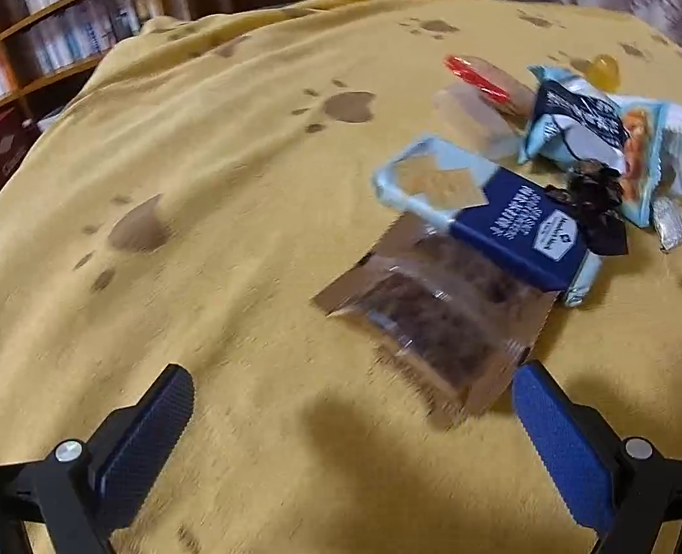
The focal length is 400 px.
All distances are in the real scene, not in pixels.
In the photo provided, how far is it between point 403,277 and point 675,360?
138mm

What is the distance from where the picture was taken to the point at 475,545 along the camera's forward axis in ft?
0.35

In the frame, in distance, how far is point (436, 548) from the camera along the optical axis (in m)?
0.11

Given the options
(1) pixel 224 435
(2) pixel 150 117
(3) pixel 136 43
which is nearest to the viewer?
(1) pixel 224 435

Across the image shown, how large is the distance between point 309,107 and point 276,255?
0.438 ft

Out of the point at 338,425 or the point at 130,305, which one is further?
the point at 130,305

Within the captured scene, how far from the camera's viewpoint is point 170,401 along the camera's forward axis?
0.319ft

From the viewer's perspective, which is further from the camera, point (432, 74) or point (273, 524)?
point (432, 74)

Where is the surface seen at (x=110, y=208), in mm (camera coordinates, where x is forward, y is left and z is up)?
(205, 137, 38)

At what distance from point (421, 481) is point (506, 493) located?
0.03 m

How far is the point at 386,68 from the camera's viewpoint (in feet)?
0.98

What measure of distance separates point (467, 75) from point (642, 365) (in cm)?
19.9

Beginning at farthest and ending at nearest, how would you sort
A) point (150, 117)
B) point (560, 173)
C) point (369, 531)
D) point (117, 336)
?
point (150, 117) → point (560, 173) → point (117, 336) → point (369, 531)

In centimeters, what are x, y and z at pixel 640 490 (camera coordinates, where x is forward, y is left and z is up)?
(5.0, -5.5, -4.1)

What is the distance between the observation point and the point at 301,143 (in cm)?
23.9

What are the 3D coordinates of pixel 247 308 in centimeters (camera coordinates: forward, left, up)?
(17.0, 4.1, -1.4)

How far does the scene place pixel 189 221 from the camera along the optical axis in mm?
199

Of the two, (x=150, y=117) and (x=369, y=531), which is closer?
(x=369, y=531)

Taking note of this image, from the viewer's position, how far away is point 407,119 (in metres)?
0.25

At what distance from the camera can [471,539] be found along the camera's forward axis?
11.0cm

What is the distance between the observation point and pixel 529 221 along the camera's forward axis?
0.528ft

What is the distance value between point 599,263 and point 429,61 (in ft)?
0.80
